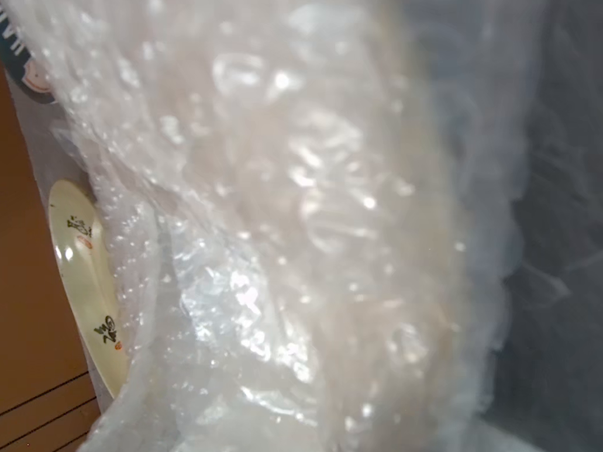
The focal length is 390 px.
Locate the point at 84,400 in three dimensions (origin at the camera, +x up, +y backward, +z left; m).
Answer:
(-0.193, -0.544, 0.248)

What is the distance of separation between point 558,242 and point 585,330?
0.018 m

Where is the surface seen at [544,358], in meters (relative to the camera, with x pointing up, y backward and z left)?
(-0.028, -0.079, -0.054)

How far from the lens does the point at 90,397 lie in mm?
548

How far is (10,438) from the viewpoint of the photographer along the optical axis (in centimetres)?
50.9

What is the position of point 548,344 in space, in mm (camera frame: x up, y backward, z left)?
(-25, -78, -54)

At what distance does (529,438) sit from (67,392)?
55.9 centimetres

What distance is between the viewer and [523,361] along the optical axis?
8.4 cm

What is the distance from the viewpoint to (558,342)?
7.6 cm

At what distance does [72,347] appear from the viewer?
0.521m

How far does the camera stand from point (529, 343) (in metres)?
0.081

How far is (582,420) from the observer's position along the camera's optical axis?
76 millimetres

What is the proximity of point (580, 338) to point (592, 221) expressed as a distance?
0.024 meters

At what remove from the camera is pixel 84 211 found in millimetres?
291

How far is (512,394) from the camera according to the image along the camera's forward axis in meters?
0.088
